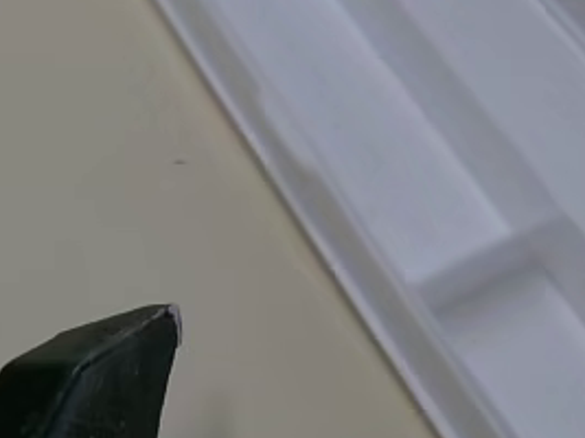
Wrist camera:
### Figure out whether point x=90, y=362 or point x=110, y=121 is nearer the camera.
Point x=90, y=362.

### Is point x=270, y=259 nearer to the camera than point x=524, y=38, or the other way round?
Point x=270, y=259.

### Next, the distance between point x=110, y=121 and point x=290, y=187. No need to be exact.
0.04 meters.

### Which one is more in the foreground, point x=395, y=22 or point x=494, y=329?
Point x=494, y=329.

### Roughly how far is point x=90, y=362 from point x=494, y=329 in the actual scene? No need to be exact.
0.10 meters.

